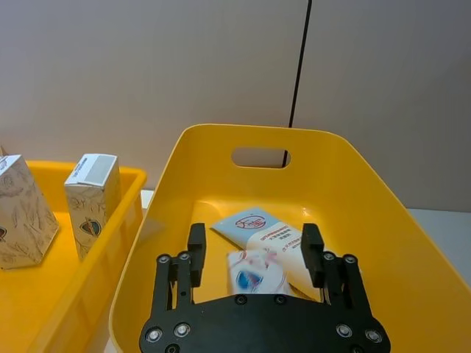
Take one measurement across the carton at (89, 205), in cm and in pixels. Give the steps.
Physical size ≈ 4.8 cm
Edge pixels: (68, 208), (118, 202)
Size in pixels = sqrt((118 - 68)^2 + (208 - 202)^2) = 50 px
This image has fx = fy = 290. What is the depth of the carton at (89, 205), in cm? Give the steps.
Depth = focal length * physical size / size in pixels = 290 * 4.8 / 50 = 27.8 cm
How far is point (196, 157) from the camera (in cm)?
38.1
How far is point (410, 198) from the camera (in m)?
0.435
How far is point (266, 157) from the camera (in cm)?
40.9
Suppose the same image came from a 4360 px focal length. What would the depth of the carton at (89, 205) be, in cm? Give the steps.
Depth = focal length * physical size / size in pixels = 4360 * 4.8 / 50 = 418.6 cm
